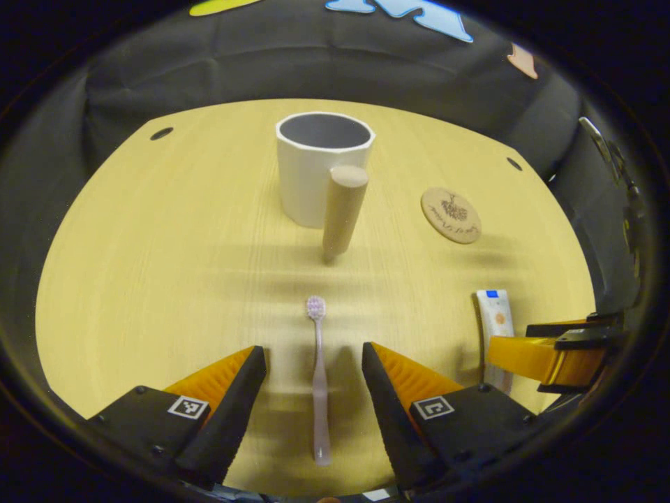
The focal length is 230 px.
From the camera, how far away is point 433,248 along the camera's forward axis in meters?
0.239

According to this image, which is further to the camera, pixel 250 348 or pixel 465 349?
pixel 465 349

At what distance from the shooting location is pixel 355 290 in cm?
20.2

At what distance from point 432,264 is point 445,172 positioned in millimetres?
216

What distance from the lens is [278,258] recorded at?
209 mm

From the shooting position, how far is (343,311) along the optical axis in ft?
0.622

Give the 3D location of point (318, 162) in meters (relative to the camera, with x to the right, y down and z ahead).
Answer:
(-0.011, -0.074, 0.152)

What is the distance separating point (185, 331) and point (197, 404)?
124 mm

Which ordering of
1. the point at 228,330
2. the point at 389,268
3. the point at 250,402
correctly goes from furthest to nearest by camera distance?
the point at 389,268
the point at 228,330
the point at 250,402

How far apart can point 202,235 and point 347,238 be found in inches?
6.20

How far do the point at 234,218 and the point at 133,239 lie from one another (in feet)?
0.474

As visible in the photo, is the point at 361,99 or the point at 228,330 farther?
the point at 361,99

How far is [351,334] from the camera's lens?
17.9cm

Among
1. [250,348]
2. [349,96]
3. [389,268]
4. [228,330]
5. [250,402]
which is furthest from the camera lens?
[349,96]

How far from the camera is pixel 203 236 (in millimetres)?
211

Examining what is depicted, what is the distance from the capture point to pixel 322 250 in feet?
0.720

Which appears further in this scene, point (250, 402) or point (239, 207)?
point (239, 207)

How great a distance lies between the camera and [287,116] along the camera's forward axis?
382 mm

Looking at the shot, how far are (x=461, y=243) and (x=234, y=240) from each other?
264 millimetres

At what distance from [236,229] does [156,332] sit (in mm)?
150

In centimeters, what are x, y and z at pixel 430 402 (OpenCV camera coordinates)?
(4.4, 7.3, 6.9)

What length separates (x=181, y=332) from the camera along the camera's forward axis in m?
0.155

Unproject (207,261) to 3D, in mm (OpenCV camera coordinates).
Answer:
(-127, 11, 197)
